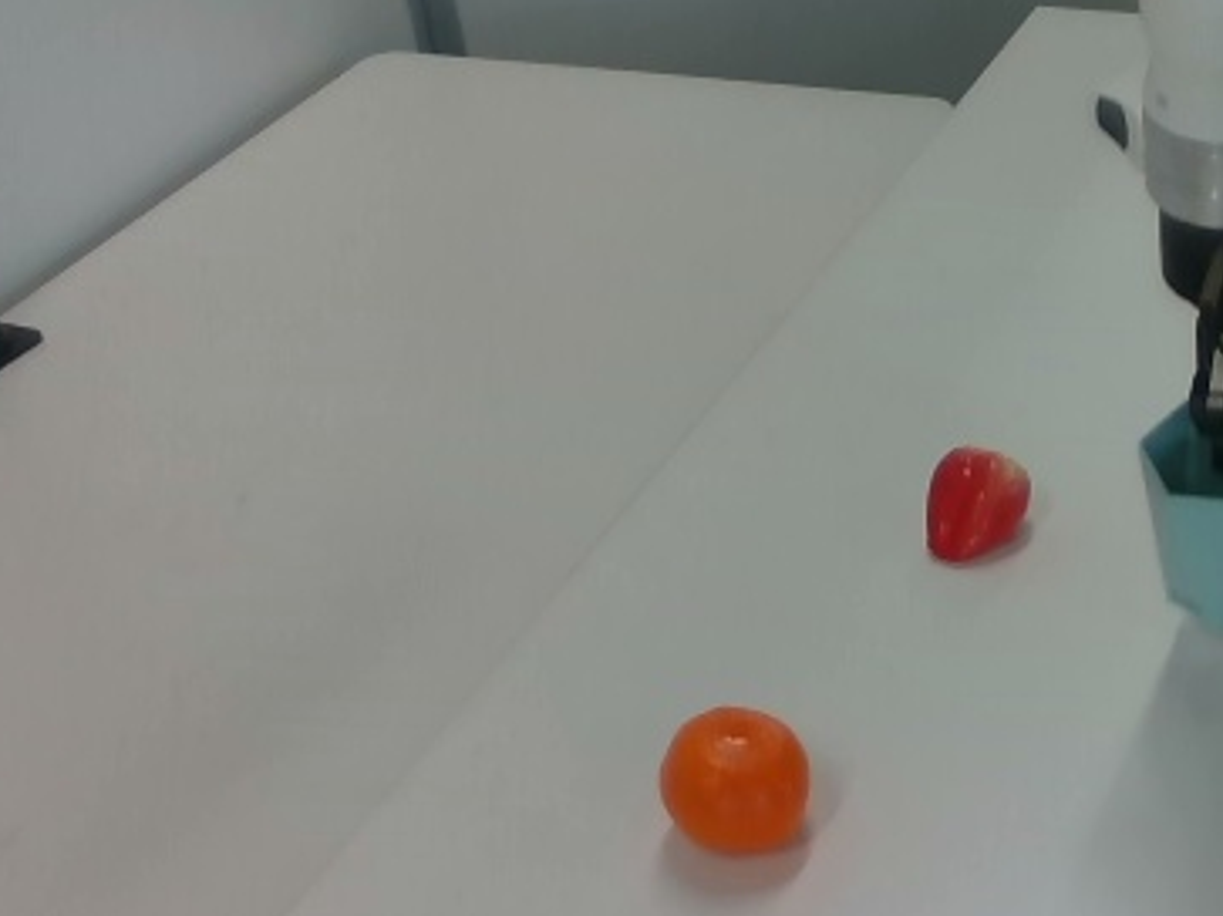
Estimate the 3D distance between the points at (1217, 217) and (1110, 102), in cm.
9.0
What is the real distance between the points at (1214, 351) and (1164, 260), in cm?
5.1
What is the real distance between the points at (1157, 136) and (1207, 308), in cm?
9.5
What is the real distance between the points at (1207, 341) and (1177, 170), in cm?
9.9
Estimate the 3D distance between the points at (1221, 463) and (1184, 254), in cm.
14.9
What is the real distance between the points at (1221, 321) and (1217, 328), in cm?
0.5
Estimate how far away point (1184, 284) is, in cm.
100.2
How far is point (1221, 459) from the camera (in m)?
1.10
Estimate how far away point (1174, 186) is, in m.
0.96
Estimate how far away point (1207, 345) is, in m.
1.01
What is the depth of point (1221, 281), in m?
0.99
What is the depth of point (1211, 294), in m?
0.99
